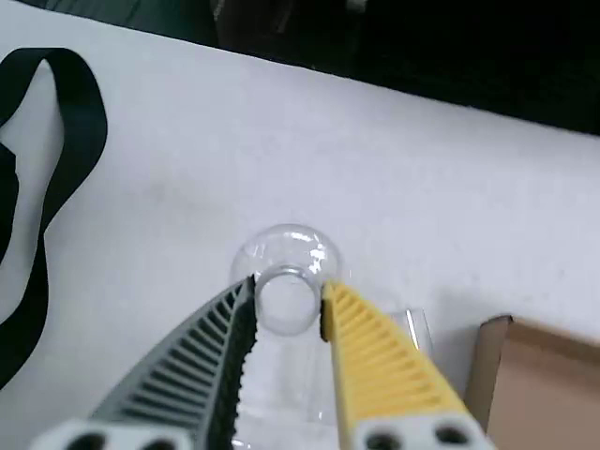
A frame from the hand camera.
> Taking depth into account, what's the distance between the surface at (189, 276) and the surface at (425, 290) (cm)? A rough figure will do. Format: JSON
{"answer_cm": 20}
> Could you estimate how far the surface at (156, 186) is from the camera (cm)? A rough figure will do. Format: JSON
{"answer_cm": 38}
> Checking: how far is the surface at (306, 133) from my camera right now (cm)? A rough figure will do. Format: JSON
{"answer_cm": 41}
> Seen from the camera, which is farther off, the surface at (547, 138) or the surface at (164, 308)? Format: JSON
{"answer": "surface at (547, 138)"}
